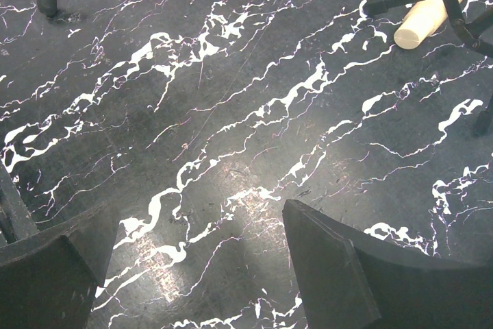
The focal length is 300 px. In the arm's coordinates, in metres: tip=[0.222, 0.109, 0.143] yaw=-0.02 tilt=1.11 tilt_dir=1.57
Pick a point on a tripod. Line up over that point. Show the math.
Tripod: pixel (469, 31)
Where the gripper would land: (206, 221)
Offset right in the picture ≈ 0.253 m
Offset up in the picture ≈ 0.174 m
Picture right, in the arm's axes = (cos(yaw), sin(yaw)) = (cos(-0.02), sin(-0.02)) = (1.000, -0.020)
Picture up, in the arm's axes = (-sin(yaw), cos(yaw)) = (0.020, 1.000)
Move = offset right × picture right + offset up × picture up = 0.253 × (1.000, -0.020) + 0.174 × (0.020, 1.000) = (0.256, 0.169) m
Target = tip + move = (0.222, 0.109) + (0.256, 0.169) = (0.478, 0.278) m
Length of the move = √(0.256² + 0.169²) = 0.307 m
Lined up already (within 0.02 m)? 0.307 ≥ 0.02, so no
